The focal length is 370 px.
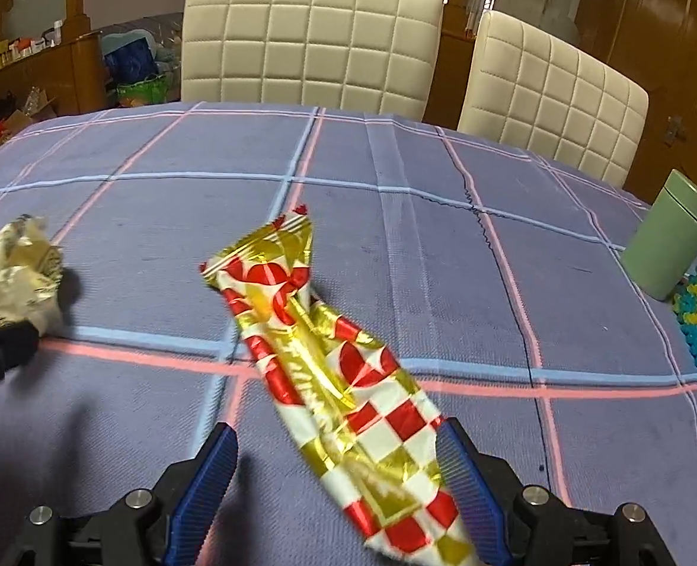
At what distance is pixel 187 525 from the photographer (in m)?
0.063

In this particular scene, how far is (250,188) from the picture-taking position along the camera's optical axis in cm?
25.9

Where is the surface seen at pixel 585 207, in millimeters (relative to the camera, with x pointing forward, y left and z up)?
(356, -277, 97)

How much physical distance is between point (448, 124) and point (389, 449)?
0.597 meters

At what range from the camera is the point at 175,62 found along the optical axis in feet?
8.604

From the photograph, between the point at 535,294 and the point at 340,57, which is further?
the point at 340,57

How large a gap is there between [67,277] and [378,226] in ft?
0.671

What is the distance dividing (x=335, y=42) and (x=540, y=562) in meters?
0.607

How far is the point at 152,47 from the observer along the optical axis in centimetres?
204.3

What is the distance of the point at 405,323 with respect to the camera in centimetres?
18.4

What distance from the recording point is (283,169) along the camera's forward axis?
28.7 centimetres

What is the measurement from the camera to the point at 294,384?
0.426 feet

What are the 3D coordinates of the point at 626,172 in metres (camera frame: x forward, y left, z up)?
(0.573, -0.578, 0.253)

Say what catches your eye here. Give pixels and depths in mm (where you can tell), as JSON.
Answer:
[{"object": "green canister", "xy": [672, 243]}, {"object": "long red-and-gold wrapper", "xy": [331, 379], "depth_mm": 140}]

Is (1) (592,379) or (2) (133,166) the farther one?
(2) (133,166)

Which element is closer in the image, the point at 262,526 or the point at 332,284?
the point at 262,526

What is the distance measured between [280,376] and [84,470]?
0.093 metres

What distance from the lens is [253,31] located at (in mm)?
454
